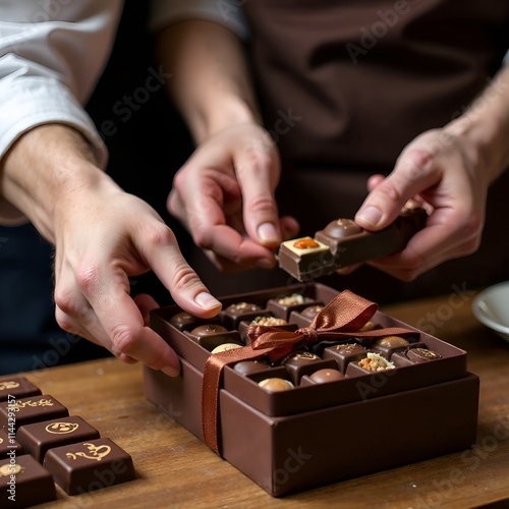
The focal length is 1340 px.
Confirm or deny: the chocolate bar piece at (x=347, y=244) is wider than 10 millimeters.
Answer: yep
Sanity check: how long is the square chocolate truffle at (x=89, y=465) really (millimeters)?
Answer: ~55 millimeters
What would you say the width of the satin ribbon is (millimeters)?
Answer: ~20 millimeters
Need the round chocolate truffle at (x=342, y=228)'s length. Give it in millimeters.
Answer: ~28 millimeters
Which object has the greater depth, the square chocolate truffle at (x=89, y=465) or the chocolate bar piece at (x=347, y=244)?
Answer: the chocolate bar piece
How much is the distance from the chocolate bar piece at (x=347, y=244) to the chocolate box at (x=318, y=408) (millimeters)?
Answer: ~181 millimeters
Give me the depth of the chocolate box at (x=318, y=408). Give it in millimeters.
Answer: ~828 millimeters
